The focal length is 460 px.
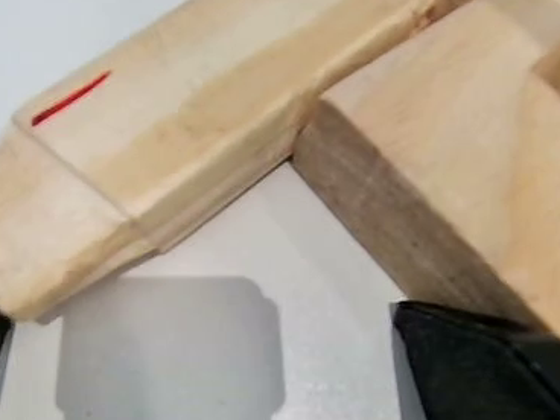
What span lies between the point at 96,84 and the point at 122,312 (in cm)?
5.0

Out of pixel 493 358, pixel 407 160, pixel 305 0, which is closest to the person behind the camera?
pixel 493 358

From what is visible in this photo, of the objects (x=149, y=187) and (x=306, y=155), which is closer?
(x=149, y=187)

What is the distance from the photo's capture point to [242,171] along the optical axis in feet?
0.339

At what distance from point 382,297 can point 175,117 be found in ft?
0.197

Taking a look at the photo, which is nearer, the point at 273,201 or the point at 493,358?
the point at 493,358

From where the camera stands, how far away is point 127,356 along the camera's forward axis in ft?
0.304

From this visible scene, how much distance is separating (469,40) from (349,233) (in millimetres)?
45

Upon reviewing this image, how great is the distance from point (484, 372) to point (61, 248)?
73mm

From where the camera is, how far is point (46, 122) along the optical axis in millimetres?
93

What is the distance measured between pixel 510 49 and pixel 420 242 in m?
0.042

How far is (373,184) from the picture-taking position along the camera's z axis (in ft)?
0.328

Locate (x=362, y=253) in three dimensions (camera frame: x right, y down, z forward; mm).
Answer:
(19, 10, 113)

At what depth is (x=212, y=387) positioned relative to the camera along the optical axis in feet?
0.303

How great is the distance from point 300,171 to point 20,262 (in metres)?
0.069

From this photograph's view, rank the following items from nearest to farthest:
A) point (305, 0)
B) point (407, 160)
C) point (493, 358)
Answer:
point (493, 358)
point (407, 160)
point (305, 0)

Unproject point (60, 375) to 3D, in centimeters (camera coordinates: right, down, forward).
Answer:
(-4.6, 3.5, 8.9)

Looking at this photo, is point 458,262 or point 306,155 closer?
point 458,262

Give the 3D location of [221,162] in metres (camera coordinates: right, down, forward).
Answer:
(-0.012, -0.009, 0.095)

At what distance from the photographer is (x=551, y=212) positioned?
0.296 ft

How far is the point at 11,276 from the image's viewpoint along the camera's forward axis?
0.254ft

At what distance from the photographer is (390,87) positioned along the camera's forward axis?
0.335 feet

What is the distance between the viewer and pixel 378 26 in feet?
0.363
